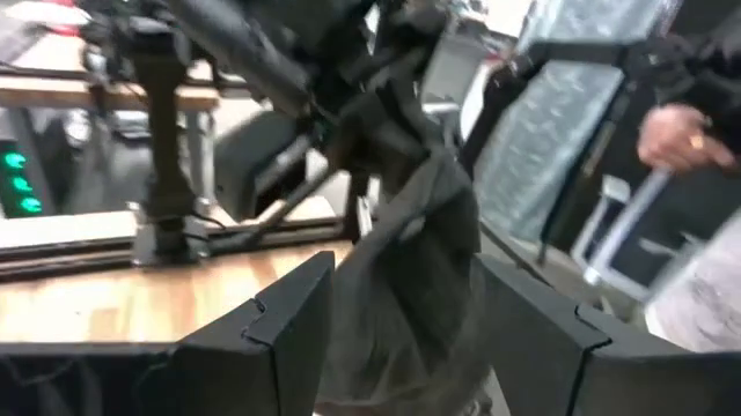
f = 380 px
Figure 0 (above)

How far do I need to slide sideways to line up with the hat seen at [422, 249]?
right 0.017 metres
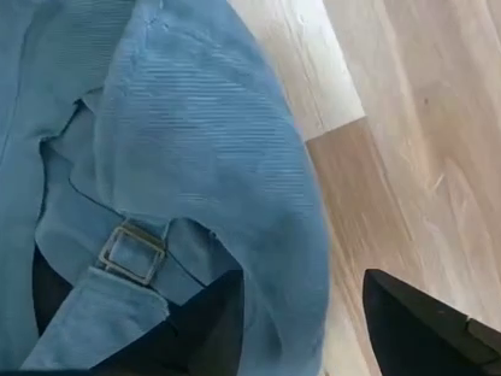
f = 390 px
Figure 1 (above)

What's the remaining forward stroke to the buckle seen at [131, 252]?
roughly 0.044 metres
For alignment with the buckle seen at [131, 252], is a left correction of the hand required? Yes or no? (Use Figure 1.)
yes
